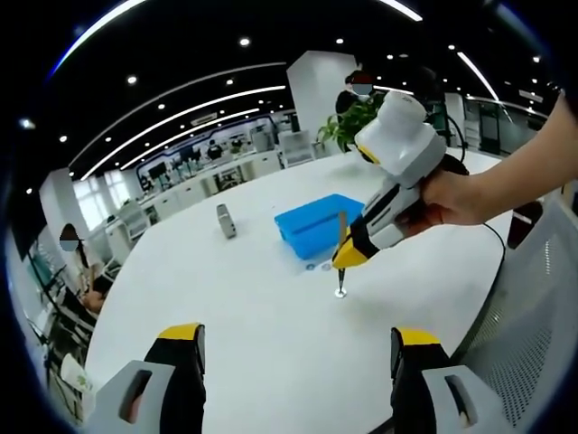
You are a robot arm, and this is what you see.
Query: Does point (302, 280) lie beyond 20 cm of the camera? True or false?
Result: True.
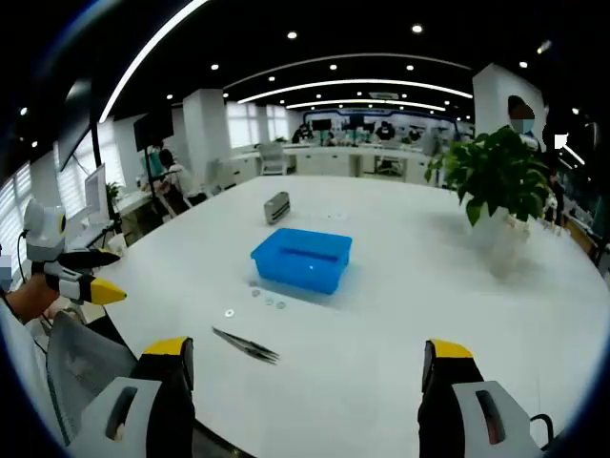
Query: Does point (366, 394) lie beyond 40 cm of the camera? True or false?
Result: False.
